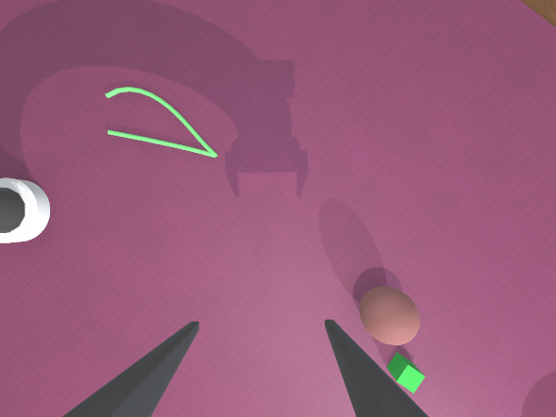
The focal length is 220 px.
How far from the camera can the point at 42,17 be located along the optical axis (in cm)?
32.6

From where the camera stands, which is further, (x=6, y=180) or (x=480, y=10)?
(x=480, y=10)

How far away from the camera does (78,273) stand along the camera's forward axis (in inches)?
12.20

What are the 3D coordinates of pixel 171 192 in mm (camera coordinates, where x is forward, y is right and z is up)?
(314, -153, 22)

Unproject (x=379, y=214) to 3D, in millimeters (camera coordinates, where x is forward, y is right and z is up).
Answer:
(310, 144, -9)

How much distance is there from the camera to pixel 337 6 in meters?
0.323

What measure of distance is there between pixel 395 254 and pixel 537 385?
0.862ft

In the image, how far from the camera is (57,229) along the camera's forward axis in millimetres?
313

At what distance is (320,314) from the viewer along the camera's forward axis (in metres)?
0.305

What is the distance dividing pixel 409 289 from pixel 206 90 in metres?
0.405

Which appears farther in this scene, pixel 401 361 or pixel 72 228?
pixel 72 228

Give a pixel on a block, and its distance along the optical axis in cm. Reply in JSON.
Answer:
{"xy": [405, 373], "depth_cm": 27.5}

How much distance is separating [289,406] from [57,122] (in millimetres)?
527

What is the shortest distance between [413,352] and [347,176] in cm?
26.1

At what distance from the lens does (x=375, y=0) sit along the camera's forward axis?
0.323 m

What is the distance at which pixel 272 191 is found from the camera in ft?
1.026

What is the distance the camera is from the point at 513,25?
32.0 cm

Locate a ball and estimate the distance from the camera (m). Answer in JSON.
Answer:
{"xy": [389, 315], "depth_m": 0.243}
